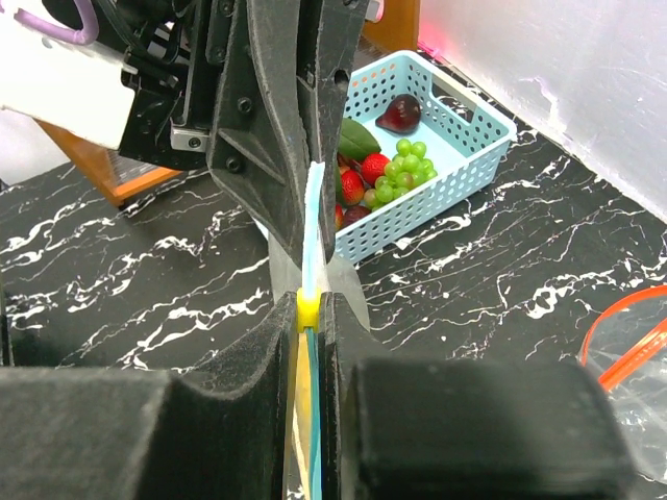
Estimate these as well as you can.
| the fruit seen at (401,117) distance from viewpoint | 54 cm |
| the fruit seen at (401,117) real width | 5 cm |
